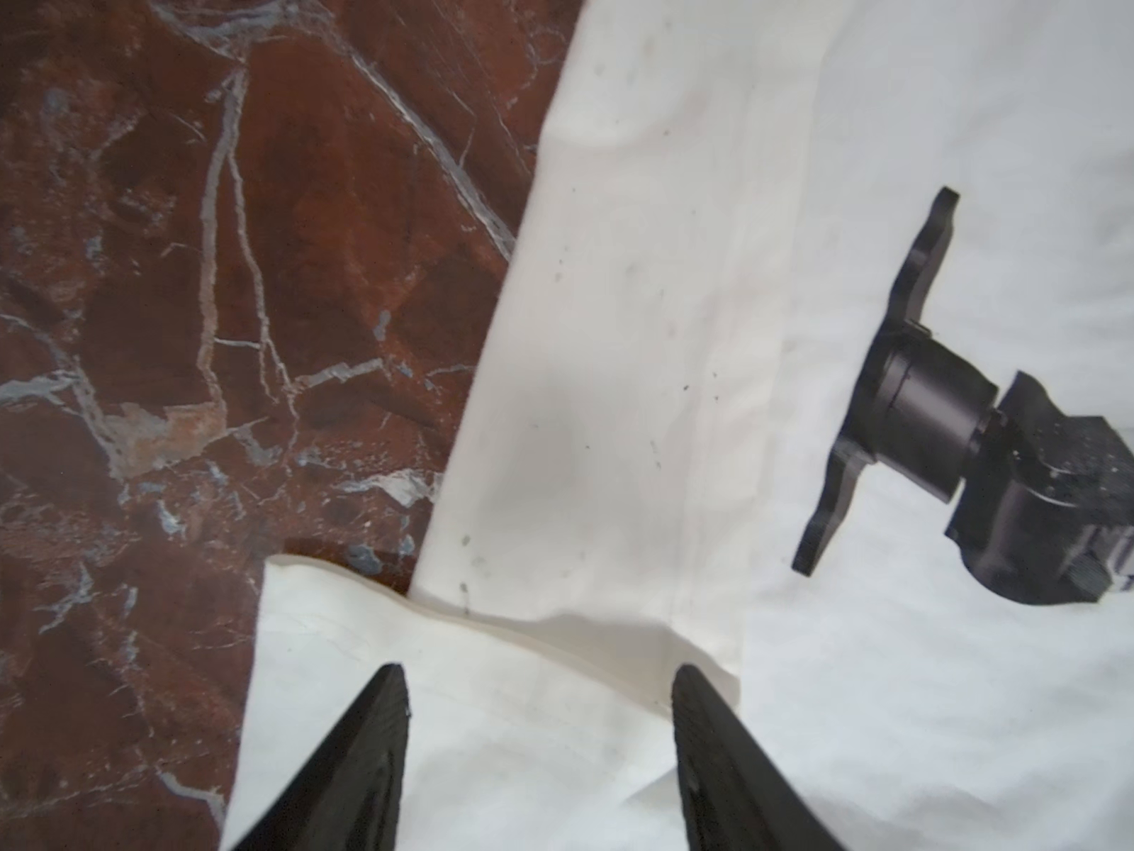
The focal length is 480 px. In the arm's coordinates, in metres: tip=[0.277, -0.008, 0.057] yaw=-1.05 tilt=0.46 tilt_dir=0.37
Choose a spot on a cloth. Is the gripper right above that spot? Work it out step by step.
Cloth: at (758, 137)
Spot straight below the gripper: (528, 603)
Error right in the image ≈ 0.070 m
Error up in the image ≈ 0.130 m
Image right, in the arm's axes = (cos(yaw), sin(yaw)) = (cos(-1.05), sin(-1.05)) = (0.498, -0.867)
Image up, in the arm's axes = (-sin(yaw), cos(yaw)) = (0.867, 0.498)
Move = error right × image right + error up × image up = 0.070 × (0.498, -0.867) + 0.130 × (0.867, 0.498) = (0.148, 0.004) m
Target = tip + move = (0.277, -0.008) + (0.148, 0.004) = (0.425, -0.004) m
Distance to move = √(0.148² + 0.004²) = 0.148 m
Lined up (within 0.02 m)? 0.148 ≥ 0.02, so no
